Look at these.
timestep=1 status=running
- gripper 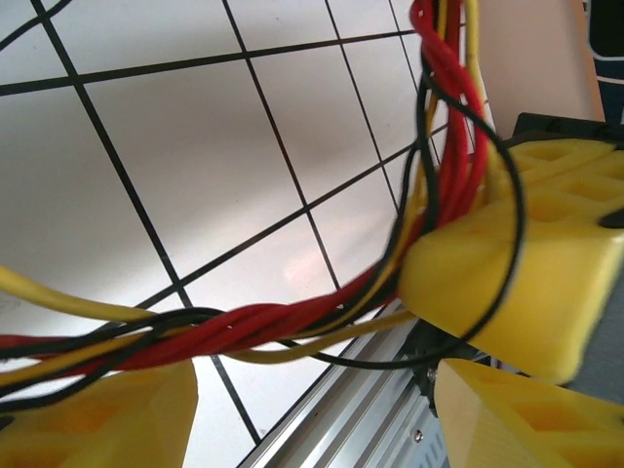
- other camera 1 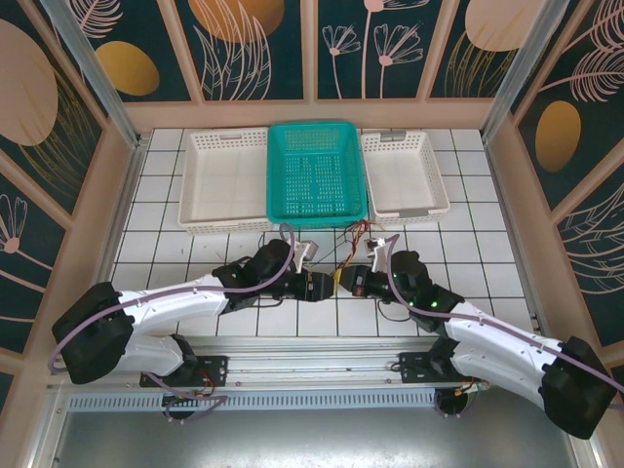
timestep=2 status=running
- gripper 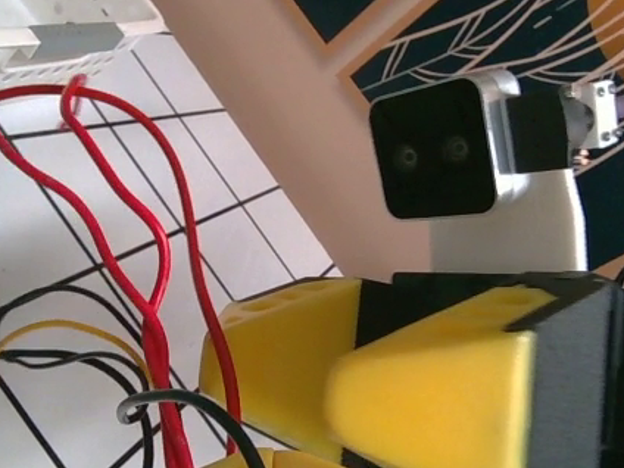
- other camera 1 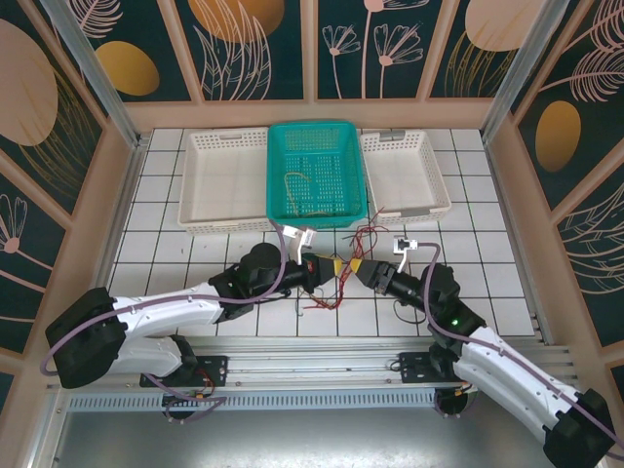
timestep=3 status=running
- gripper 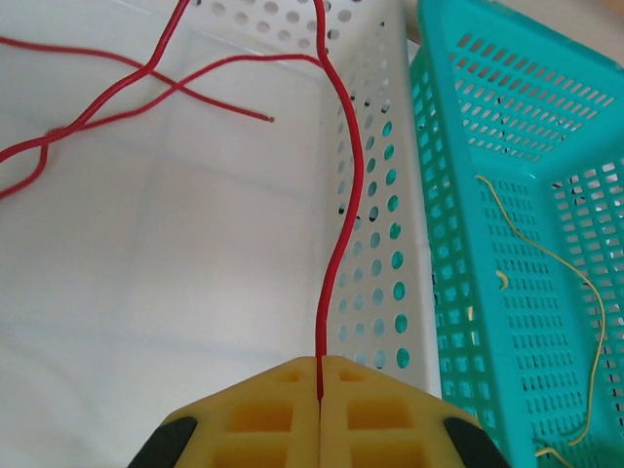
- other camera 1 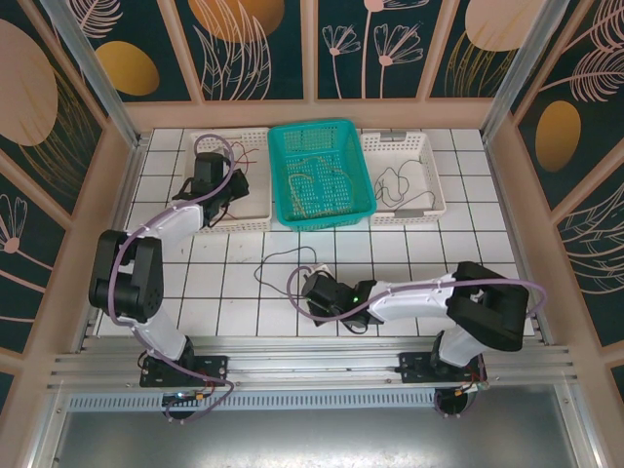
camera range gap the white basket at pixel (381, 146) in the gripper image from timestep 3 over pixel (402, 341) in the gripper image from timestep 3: 4.1 centimetres
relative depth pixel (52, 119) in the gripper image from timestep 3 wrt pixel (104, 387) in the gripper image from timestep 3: 2.6 centimetres
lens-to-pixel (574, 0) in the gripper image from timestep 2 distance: 55.6 centimetres
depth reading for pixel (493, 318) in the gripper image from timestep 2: 12.4 centimetres
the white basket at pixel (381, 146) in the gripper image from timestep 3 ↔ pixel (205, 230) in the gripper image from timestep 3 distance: 10.6 centimetres
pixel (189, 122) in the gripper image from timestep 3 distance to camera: 23.0 centimetres
